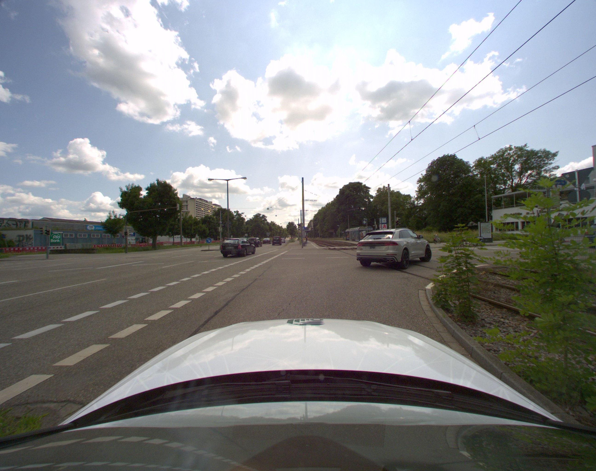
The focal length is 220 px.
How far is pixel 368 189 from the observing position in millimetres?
77140

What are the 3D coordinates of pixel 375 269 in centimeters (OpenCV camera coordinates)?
(302, 144, 925)

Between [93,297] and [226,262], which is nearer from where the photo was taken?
[93,297]

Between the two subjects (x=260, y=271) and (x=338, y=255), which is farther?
(x=338, y=255)

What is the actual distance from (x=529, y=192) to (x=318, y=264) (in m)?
9.26

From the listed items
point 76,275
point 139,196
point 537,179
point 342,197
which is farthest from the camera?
point 342,197

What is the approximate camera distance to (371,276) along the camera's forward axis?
760 centimetres

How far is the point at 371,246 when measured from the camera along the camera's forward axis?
9.01 m

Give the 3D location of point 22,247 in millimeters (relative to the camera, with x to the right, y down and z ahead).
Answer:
(-50963, 2452, 40602)

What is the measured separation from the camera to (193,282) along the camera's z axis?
7420 mm

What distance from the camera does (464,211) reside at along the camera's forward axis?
4366 centimetres

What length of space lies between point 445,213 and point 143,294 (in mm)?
53803

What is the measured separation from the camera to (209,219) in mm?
78482

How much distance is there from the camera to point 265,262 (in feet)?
41.9

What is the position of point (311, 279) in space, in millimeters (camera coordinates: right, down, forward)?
(301, 1491, 7525)

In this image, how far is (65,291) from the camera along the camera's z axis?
6317 mm

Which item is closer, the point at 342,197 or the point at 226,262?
the point at 226,262

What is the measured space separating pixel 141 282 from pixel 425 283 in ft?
29.2

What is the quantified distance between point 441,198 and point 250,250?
4711 cm

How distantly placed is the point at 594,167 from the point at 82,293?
254ft

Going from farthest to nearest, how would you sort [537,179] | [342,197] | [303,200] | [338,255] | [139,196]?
[342,197] → [139,196] → [303,200] → [338,255] → [537,179]

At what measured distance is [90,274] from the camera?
9406 millimetres

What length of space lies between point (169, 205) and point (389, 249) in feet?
128
